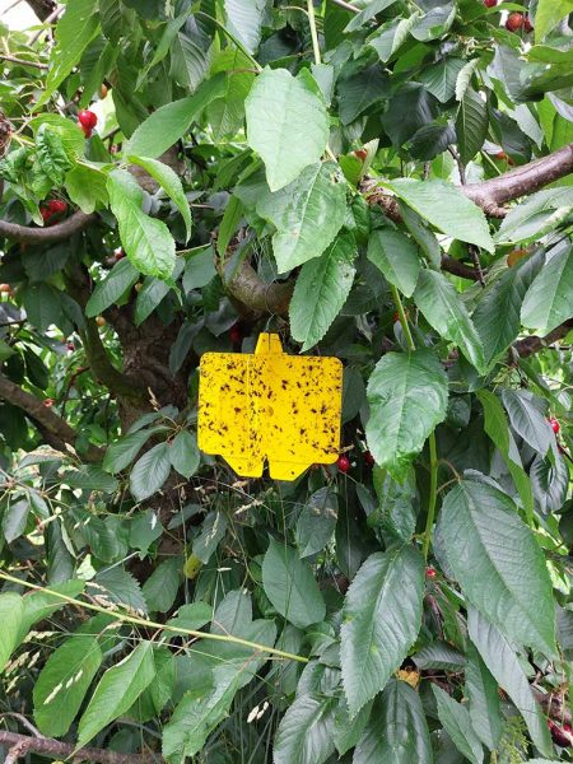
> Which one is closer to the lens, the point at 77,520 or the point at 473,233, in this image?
The point at 473,233.
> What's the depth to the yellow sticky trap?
1.45 metres.
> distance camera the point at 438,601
1.38 metres.
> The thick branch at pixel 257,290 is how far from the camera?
1.48 metres.
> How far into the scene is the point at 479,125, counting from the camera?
1.45 metres.
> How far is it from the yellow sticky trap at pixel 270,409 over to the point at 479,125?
0.43 metres.
